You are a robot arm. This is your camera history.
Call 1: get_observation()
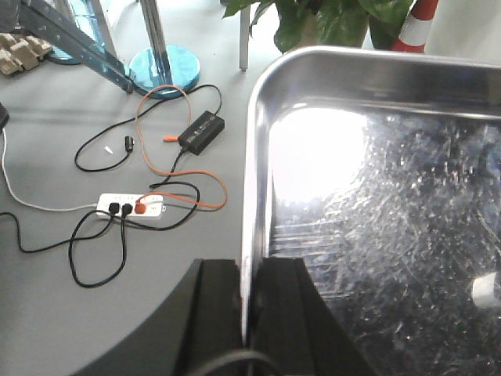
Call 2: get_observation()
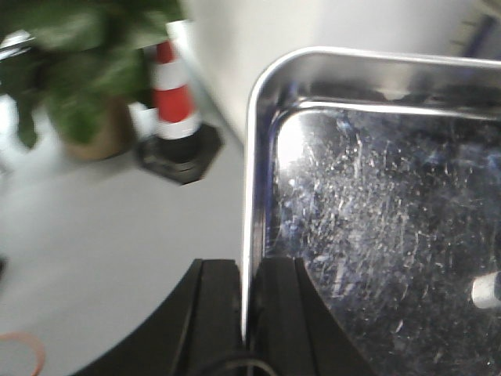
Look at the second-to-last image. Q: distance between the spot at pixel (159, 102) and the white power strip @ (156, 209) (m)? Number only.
0.52

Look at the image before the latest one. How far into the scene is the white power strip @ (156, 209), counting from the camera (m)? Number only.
1.28

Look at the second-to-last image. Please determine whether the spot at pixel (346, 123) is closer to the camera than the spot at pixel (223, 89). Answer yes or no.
Yes

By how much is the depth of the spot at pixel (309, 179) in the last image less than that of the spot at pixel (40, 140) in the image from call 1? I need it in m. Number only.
1.26

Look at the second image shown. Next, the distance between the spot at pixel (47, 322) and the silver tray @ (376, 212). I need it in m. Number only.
1.14

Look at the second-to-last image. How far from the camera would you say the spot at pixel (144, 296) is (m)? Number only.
1.14

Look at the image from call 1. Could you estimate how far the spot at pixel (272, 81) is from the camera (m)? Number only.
0.20

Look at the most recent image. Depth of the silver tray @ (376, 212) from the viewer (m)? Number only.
0.21

